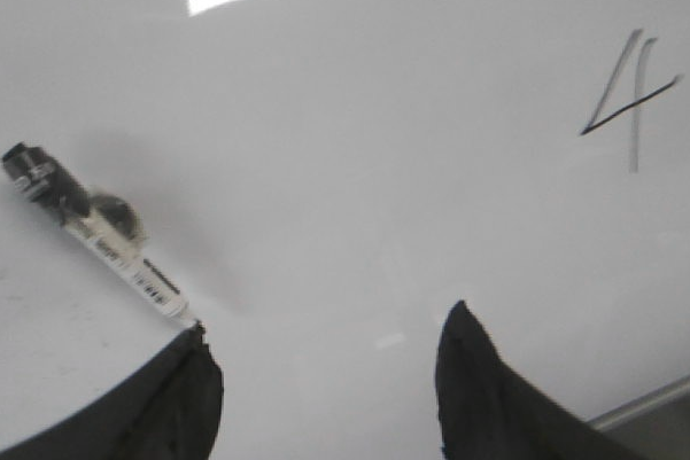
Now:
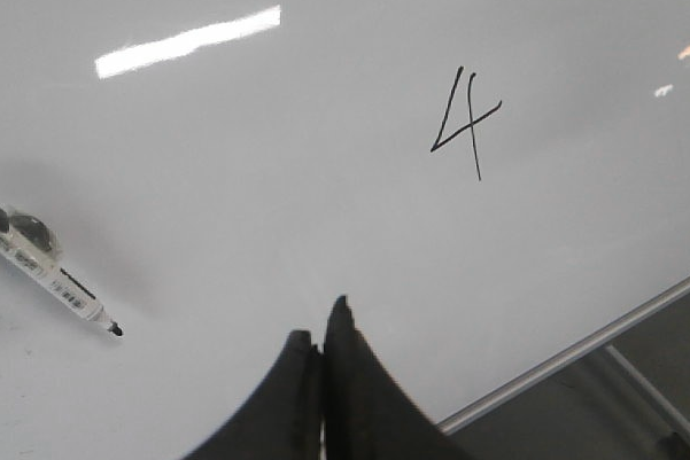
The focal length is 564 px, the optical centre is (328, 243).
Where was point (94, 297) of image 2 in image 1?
[178, 292]
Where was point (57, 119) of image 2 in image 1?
[147, 85]
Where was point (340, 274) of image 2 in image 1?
[453, 278]
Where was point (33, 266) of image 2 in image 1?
[114, 257]
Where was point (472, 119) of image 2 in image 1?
[637, 98]
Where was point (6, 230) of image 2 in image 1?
[87, 214]
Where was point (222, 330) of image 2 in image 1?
[314, 333]
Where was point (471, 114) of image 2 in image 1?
[637, 91]
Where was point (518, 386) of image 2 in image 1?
[642, 412]
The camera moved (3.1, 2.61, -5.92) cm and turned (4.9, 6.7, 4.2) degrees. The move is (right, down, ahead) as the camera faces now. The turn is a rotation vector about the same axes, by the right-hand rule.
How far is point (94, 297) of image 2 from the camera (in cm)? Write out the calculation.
Match in image 1: (178, 292)
Lens distortion: small
With the camera's turn undone = (178, 292) rotated by (-4.9, -6.7, -4.2) degrees = (109, 358)
Shift in y = 358 - 297 = 61 px
Pixels from centre = 358 - 243 = 115 px
Depth = (focal length · move down - pixels from centre · move ahead) / shift = (564 · 2.61 - 115 · (-5.92)) / 61 = (1472.04 - (-680.8)) / 61 = 2152.84 / 61 = 35.3 cm
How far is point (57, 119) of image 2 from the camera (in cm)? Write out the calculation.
Match in image 1: (147, 85)
Lens distortion: small
With the camera's turn undone = (147, 85) rotated by (-4.9, -6.7, -4.2) degrees = (66, 146)
Shift in y = 146 - 119 = 27 px
Pixels from centre = 146 - 243 = -97 px
Depth = (focal length · move down - pixels from centre · move ahead) / shift = (564 · 2.61 - (-97) · (-5.92)) / 27 = (1472.04 - 574.24) / 27 = 897.8 / 27 = 33.3 cm
